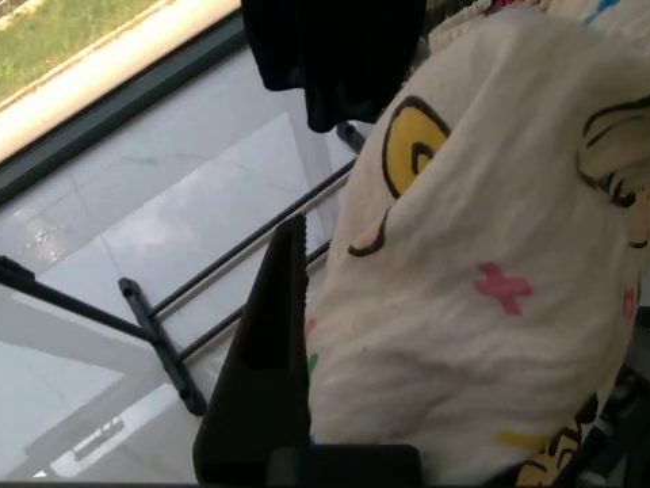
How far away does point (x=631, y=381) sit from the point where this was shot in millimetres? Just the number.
667
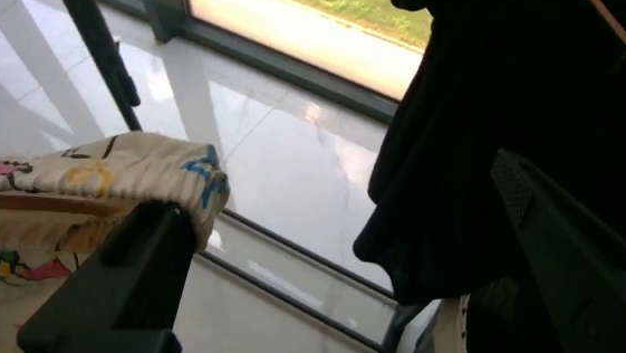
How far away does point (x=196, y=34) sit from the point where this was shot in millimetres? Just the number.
1210
